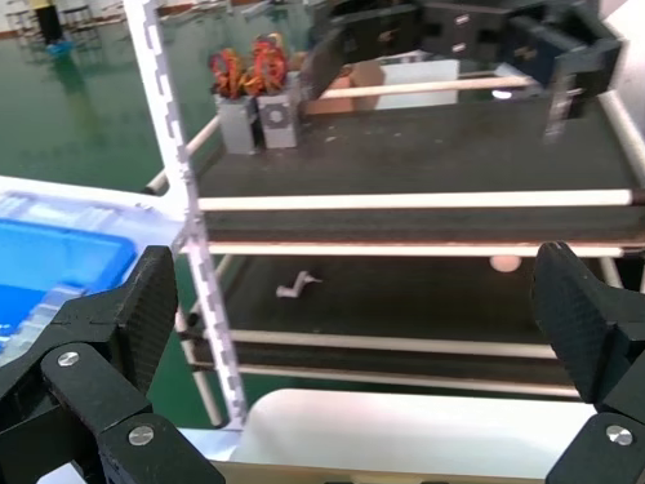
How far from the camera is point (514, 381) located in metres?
1.24

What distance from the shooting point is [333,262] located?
5.512ft

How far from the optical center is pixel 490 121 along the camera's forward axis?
147.5 cm

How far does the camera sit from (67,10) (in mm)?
5502

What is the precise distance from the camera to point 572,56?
0.765 ft

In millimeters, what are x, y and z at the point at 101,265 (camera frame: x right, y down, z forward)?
(-205, 21, 518)

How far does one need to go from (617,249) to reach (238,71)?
1030 millimetres

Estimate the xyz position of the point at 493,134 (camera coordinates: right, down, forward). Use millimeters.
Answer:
(427, -268, 1398)

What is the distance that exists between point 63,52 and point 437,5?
6.12m

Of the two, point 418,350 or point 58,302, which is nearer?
point 58,302

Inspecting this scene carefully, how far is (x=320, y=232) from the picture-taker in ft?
3.87

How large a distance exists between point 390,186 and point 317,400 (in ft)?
1.88

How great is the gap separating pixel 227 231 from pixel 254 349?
357mm

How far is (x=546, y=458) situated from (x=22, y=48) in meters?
6.35

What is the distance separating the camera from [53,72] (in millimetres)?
5068

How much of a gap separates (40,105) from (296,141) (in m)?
3.71

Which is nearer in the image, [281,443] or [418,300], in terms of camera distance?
[281,443]

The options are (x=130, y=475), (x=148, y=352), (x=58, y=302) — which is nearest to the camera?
(x=130, y=475)

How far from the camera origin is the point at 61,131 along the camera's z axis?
13.357ft

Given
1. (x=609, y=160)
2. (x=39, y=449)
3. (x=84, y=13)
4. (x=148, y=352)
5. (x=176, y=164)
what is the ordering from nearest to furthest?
(x=39, y=449), (x=148, y=352), (x=176, y=164), (x=609, y=160), (x=84, y=13)

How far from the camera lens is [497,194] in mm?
1057

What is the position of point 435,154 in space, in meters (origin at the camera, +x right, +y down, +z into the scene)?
(0.270, -0.210, 1.344)

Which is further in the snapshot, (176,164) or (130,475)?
(176,164)
